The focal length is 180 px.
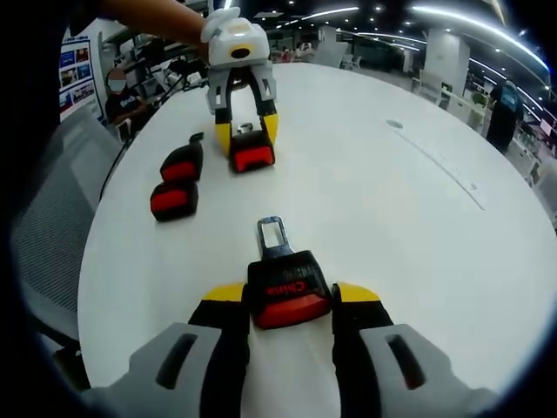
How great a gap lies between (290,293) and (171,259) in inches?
4.45

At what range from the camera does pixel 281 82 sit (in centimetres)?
62.2

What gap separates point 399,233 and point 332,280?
0.259 feet

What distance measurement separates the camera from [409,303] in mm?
100

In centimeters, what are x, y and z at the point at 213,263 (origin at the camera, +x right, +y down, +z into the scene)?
(-5.7, 4.6, 13.7)

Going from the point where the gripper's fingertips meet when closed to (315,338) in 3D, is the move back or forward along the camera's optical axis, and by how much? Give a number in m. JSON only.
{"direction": "back", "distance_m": 0.030}

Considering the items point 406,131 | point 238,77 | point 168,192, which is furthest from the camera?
point 406,131

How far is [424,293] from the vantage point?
0.10m

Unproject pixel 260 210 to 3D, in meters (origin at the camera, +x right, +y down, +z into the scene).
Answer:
(-0.022, 0.004, 0.173)

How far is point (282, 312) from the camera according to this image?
9.0 centimetres

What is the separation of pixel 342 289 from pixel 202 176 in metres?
0.20

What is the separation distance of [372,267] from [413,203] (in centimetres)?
10.0

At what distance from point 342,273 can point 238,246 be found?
0.279 feet

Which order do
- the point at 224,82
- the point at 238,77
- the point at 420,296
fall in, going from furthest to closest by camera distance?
the point at 238,77 → the point at 224,82 → the point at 420,296

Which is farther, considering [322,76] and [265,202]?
[322,76]

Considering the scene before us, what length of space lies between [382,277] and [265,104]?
0.24 metres

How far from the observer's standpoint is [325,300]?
3.68 inches

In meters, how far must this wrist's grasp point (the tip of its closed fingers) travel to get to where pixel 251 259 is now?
0.04

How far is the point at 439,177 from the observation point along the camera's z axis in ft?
0.65

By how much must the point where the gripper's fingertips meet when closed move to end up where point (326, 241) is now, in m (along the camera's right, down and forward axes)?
(0.031, -0.033, 0.020)

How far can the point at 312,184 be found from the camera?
19.5cm

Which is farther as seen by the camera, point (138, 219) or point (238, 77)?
point (238, 77)

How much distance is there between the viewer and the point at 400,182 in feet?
0.63

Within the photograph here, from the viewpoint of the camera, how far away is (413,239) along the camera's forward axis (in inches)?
5.41

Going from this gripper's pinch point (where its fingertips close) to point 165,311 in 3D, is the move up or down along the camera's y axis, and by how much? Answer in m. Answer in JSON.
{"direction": "down", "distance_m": 0.021}

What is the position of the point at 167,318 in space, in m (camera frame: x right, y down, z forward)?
(-0.090, 0.087, 0.101)

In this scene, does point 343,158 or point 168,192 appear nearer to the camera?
point 168,192
